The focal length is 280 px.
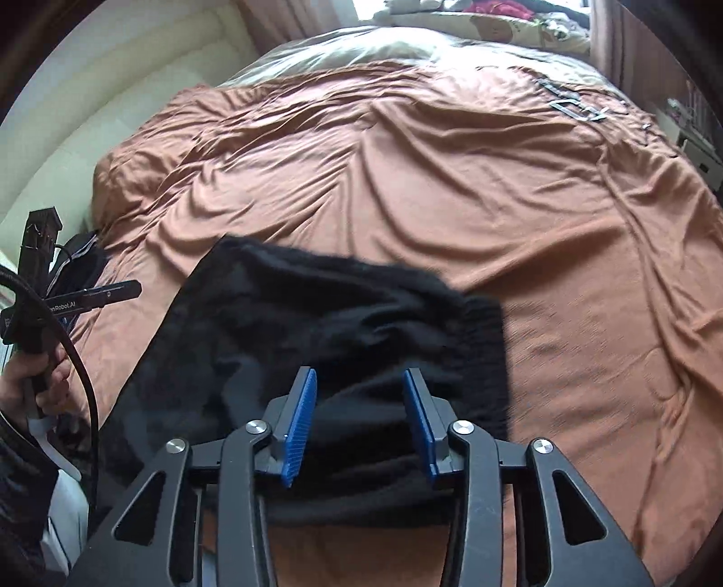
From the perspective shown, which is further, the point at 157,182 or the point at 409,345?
the point at 157,182

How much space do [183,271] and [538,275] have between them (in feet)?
1.500

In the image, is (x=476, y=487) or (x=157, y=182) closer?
(x=476, y=487)

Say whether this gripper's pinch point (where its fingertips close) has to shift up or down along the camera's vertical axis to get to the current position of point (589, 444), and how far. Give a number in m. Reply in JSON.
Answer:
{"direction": "down", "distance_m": 0.074}

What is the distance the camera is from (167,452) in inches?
2.40

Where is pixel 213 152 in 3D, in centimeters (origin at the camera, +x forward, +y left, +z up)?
(58.4, 37.1, 39.0)

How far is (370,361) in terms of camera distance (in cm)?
19.6

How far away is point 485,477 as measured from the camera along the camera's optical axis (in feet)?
0.187

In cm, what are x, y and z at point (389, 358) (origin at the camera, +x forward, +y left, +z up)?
(19.5, -2.0, -3.5)

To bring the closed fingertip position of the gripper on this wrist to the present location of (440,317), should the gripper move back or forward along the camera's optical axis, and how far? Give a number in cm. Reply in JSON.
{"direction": "forward", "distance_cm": 8.4}

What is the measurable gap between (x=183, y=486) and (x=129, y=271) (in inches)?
22.75

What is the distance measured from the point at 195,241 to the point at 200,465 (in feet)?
1.364

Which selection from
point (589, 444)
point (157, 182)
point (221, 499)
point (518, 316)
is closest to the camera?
point (221, 499)

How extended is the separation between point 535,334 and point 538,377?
3.9 cm

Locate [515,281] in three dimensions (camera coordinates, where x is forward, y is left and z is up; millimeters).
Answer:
(245, -147, 24)

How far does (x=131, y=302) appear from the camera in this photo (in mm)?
384

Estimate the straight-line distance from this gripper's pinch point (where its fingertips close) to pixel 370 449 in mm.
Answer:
61

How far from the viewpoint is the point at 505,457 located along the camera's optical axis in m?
0.067

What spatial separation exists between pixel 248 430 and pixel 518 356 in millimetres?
215

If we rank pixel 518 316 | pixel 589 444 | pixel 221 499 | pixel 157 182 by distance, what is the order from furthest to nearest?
1. pixel 157 182
2. pixel 518 316
3. pixel 589 444
4. pixel 221 499

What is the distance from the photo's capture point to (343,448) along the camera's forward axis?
16.0 centimetres

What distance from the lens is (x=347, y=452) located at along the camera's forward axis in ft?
0.528

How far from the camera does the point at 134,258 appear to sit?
0.453m

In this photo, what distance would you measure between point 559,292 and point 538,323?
0.044m

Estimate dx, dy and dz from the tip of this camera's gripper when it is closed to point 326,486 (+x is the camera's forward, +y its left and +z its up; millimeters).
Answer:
(31, 22, -80)

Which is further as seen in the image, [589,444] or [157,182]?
[157,182]

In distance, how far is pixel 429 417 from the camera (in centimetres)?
8.4
